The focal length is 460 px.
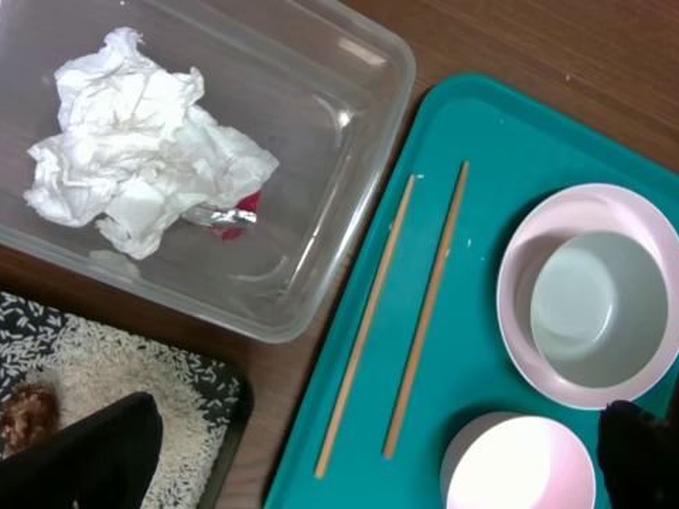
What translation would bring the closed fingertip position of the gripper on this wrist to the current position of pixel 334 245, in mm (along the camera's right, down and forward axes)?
(-11, -41, 238)

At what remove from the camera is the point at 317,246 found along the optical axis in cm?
34.8

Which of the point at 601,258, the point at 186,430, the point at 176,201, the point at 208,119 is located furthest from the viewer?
the point at 601,258

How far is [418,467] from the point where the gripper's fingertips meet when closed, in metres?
0.297

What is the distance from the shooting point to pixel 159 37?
0.336 m

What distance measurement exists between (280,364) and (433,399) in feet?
0.403

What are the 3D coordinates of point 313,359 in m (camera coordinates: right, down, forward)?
(-0.019, 0.079, 0.349)

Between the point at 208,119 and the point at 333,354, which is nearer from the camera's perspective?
the point at 208,119

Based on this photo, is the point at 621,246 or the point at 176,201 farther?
the point at 621,246

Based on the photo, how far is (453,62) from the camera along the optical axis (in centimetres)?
36.7

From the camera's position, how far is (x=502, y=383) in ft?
1.200

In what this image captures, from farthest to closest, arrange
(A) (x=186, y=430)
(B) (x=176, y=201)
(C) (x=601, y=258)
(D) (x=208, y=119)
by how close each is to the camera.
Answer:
(C) (x=601, y=258)
(A) (x=186, y=430)
(D) (x=208, y=119)
(B) (x=176, y=201)

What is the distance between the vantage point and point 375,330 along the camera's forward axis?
1.156ft

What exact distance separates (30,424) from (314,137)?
0.867 ft

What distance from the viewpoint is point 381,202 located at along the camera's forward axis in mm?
344

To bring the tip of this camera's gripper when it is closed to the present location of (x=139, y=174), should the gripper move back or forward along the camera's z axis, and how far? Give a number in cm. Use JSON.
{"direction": "forward", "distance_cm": 18.1}

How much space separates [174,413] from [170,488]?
0.164 feet

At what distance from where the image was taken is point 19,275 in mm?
328

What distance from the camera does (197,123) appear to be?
0.297 meters

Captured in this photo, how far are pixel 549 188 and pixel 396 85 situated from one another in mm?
186

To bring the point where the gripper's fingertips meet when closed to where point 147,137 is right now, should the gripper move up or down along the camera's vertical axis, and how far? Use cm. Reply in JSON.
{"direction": "up", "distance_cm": 10.3}

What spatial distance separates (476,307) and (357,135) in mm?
166

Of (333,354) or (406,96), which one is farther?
(333,354)

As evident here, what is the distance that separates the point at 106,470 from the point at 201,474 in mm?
277

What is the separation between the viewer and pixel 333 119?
1.149 feet

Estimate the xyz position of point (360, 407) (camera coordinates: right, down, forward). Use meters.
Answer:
(0.016, 0.117, 0.350)

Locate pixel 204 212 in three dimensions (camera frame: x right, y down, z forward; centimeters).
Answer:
(-8.4, -2.6, 29.7)
